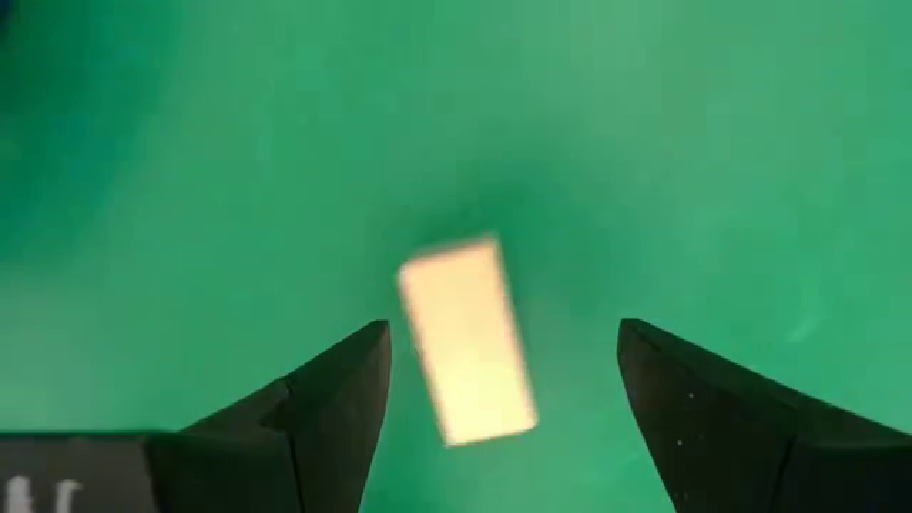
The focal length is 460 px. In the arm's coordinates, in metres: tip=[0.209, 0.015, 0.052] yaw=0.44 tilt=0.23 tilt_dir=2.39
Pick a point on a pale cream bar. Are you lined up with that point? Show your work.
Pale cream bar: pixel (468, 342)
Going straight down, the gripper lands at: (502, 304)
Error right in the image ≈ -0.010 m
Error up in the image ≈ -0.012 m
Image right, in the arm's axes = (cos(yaw), sin(yaw)) = (cos(0.44), sin(0.44)) = (0.905, 0.426)
Image up, in the arm's axes = (-sin(yaw), cos(yaw)) = (-0.426, 0.905)
Move = error right × image right + error up × image up = -0.010 × (0.905, 0.426) + (-0.012) × (-0.426, 0.905) = (-0.004, -0.015) m
Goal = tip + move = (0.209, 0.015) + (-0.004, -0.015) = (0.205, 0.000) m
Length of the move = √((-0.004)² + (-0.015)²) = 0.016 m
Lined up (within 0.02 m)? 0.016 < 0.02, so yes
